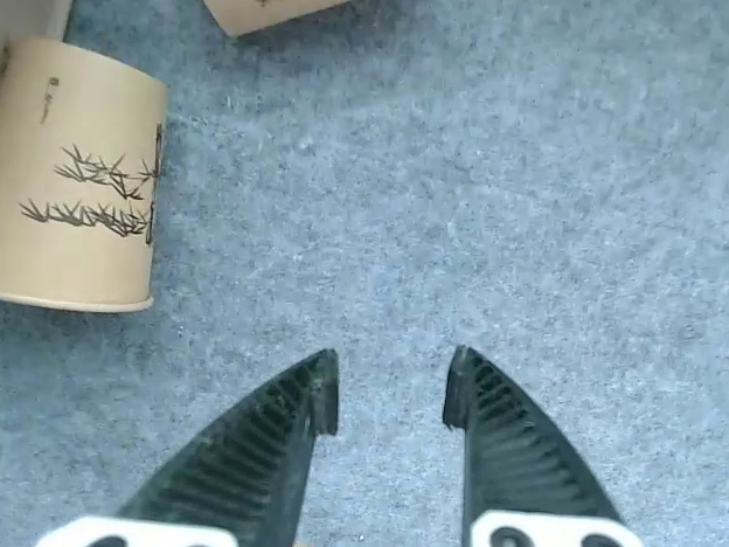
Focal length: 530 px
[INFO] pixel (539, 351) z-depth: 274 millimeters.
[INFO] measured depth of pixel (407, 68): 244 millimeters.
[INFO] d_depth(pixel (146, 456), pixel (511, 410)): 163 millimeters.
